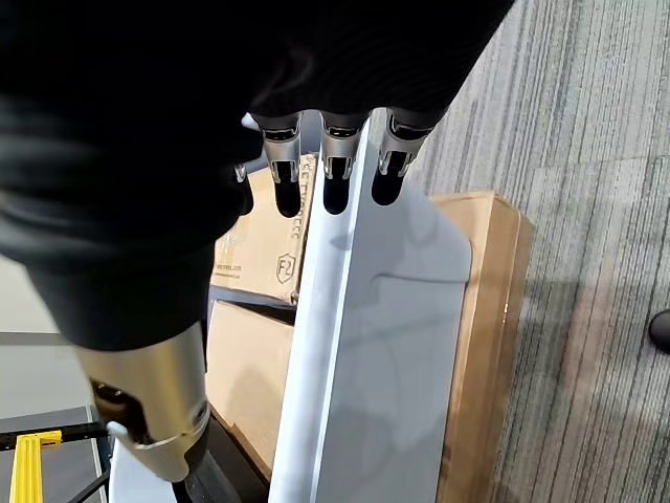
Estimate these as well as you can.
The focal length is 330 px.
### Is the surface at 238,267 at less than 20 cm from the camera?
no

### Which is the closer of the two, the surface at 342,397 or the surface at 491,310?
Going with the surface at 342,397.

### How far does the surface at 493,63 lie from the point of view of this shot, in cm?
I'd say 58.5 cm.

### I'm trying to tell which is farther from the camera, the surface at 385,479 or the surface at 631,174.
The surface at 631,174, I'd say.

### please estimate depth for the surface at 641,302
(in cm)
Its depth is about 41.4 cm.

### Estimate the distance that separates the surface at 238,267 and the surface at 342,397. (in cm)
Roughly 18.5 cm.

